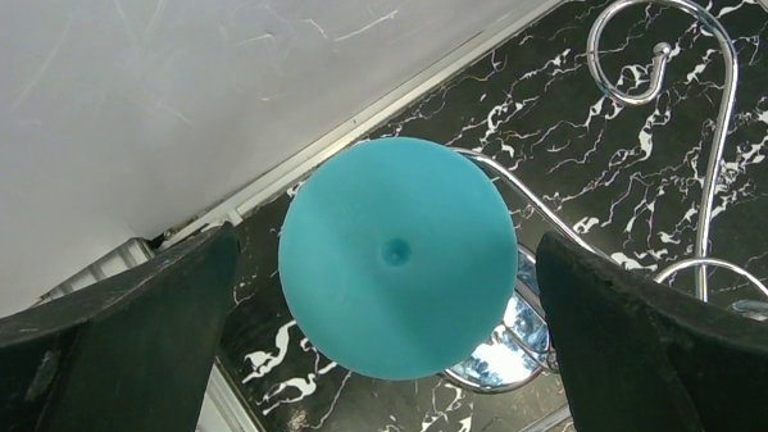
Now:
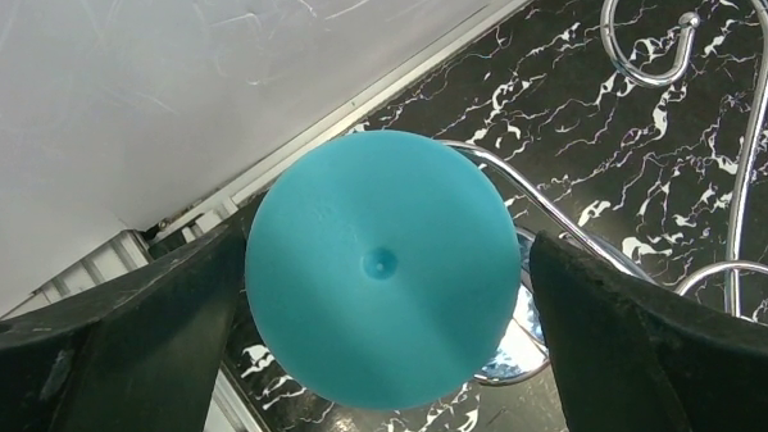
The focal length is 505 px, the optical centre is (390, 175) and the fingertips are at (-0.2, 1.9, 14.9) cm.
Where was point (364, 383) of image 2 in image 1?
[383, 357]
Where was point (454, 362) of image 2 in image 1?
[461, 338]
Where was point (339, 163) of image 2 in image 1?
[360, 165]
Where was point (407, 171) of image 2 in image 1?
[420, 172]
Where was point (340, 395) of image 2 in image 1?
[362, 367]
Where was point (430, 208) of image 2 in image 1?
[440, 204]
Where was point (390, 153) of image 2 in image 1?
[404, 155]
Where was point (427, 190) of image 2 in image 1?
[438, 189]
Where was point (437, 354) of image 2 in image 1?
[445, 330]
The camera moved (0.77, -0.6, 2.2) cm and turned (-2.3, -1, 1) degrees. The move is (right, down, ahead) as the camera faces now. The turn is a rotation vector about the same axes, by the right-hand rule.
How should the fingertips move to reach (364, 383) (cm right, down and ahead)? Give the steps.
Match in image 1: (383, 357)
Lens distortion: small
Without the rotation = (383, 357) rotated by (2.3, 1, -1) degrees = (395, 334)
Disparity in y = 334 - 383 = -49 px
Pixels from centre = 334 - 175 = 159 px
Depth = (focal length * move down - pixels from centre * move ahead) / disparity = (505 * (-0.6) - 159 * 2.2) / (-49) = (-303 - 349.8) / (-49) = -652.8 / (-49) = 13.3 cm
Right of the camera = (x - centre x) * depth / focal length = (364 - 390) * 13.3 / 505 = -0.7 cm
Down from the camera = (y - centre y) * depth / focal length = (383 - 175) * 13.3 / 505 = 5.5 cm
Offset = (right, down, depth) - fingertips = (-0.7, 5.5, 13.3) - (-0.2, 1.9, 14.9) = (-0.5, 3.6, -1.6) cm
Between the fingers? maybe
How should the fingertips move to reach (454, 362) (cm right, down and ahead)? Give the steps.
Match in image 1: (461, 338)
Lens distortion: small
Without the rotation = (461, 338) rotated by (2.3, 1, -1) degrees = (472, 315)
Disparity in y = 315 - 362 = -47 px
Pixels from centre = 315 - 175 = 140 px
Depth = (focal length * move down - pixels from centre * move ahead) / disparity = (505 * (-0.6) - 140 * 2.2) / (-47) = (-303 - 308) / (-47) = -611 / (-47) = 13.0 cm
Right of the camera = (x - centre x) * depth / focal length = (454 - 390) * 13.0 / 505 = 1.6 cm
Down from the camera = (y - centre y) * depth / focal length = (362 - 175) * 13.0 / 505 = 4.8 cm
Offset = (right, down, depth) - fingertips = (1.6, 4.8, 13.0) - (-0.2, 1.9, 14.9) = (1.8, 2.9, -1.9) cm
Between the fingers? maybe
